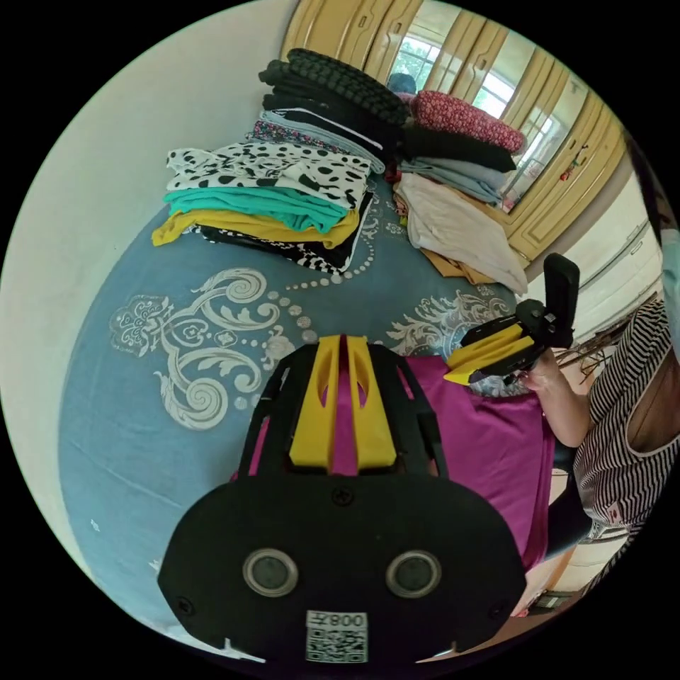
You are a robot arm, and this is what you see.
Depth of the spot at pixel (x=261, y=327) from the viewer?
About 9.8 inches from the camera.

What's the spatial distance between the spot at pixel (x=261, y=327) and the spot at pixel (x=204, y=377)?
It comes to 3.8 inches.

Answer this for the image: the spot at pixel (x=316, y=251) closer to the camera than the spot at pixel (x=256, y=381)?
nope

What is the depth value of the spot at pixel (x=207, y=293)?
Roughly 9.8 inches from the viewpoint.

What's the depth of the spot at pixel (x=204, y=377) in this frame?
Roughly 8.2 inches.

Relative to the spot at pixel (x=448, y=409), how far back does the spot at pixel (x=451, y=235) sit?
4.6 inches behind.

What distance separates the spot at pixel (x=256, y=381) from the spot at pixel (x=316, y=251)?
Just about 8.3 inches.

